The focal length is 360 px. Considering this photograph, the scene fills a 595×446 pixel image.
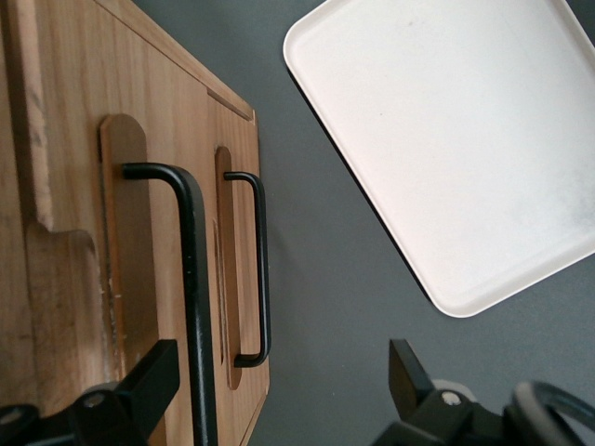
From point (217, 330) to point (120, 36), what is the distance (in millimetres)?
198

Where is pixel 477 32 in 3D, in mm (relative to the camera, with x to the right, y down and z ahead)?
(186, -202, 377)

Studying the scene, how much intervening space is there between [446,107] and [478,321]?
24.3 cm

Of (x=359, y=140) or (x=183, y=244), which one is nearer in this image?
(x=183, y=244)

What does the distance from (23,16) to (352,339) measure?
40.6 cm

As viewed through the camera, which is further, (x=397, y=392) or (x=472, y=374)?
(x=472, y=374)

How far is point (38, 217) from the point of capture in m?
0.117

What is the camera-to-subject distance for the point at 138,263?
0.525 feet

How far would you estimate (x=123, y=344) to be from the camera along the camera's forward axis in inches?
5.81

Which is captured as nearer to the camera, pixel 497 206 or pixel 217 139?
pixel 217 139

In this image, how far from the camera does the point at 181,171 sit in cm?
15.3

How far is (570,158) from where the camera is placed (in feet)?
1.234

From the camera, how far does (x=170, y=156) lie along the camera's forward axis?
201mm

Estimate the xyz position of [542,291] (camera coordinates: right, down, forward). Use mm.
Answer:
(266, 76, 393)

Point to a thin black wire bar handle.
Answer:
(191, 280)

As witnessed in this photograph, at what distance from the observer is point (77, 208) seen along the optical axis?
5.09 inches

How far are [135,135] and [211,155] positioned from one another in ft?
0.353

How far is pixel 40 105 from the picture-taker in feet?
0.378
